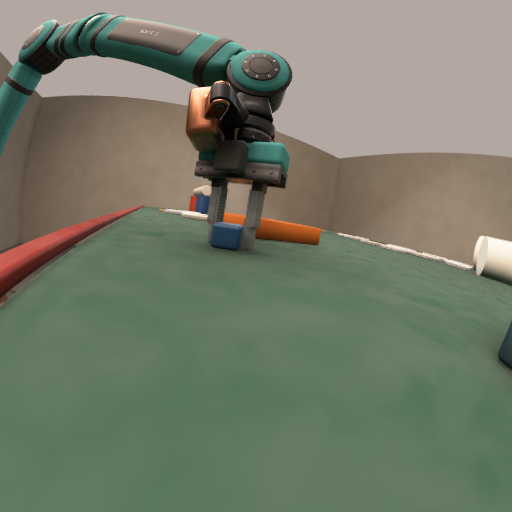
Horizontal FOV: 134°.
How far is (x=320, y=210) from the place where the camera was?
192.85 inches

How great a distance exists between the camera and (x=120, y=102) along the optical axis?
2504 mm

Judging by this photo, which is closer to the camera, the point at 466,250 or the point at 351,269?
the point at 351,269

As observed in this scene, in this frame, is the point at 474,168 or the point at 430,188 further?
the point at 430,188

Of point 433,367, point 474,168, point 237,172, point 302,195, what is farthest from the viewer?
point 302,195

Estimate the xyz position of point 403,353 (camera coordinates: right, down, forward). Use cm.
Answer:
(6.5, 4.3, 7.5)

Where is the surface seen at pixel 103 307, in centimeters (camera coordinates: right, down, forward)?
(-6.6, 2.2, 7.7)

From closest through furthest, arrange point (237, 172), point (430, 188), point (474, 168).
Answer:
point (237, 172) → point (474, 168) → point (430, 188)

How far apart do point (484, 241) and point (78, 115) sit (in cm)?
484.0

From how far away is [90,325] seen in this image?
6.2 cm

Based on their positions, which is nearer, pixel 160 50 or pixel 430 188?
pixel 160 50

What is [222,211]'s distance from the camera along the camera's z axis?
0.281m

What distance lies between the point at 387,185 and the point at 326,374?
4.712 m

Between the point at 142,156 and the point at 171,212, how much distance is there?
9.293ft

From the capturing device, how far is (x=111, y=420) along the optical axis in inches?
1.22

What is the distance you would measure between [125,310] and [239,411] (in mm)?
65

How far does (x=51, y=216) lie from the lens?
2.434 metres

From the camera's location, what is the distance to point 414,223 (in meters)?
3.201

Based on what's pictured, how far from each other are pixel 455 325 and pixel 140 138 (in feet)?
13.001

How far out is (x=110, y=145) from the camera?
2.664 metres

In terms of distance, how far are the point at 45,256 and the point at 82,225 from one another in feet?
0.453

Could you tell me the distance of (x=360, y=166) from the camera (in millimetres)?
4271

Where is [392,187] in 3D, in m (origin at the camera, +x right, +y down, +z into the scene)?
(2.702, -1.356, 3.589)
